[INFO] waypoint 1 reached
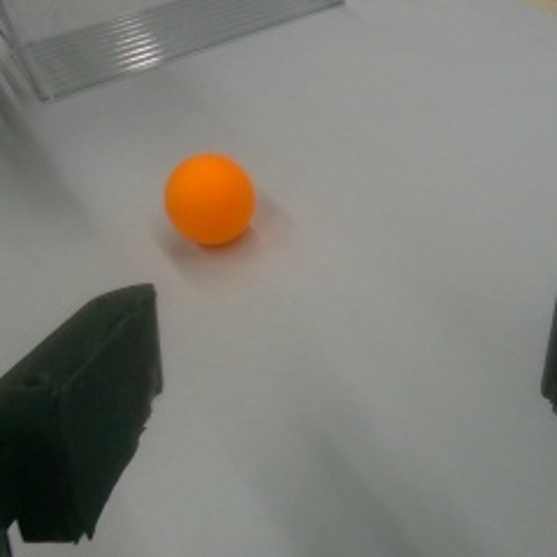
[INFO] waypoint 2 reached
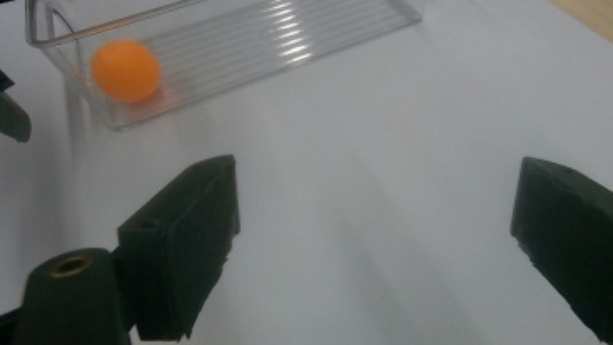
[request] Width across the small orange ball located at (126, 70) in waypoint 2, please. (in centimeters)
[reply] About 4.3 cm.
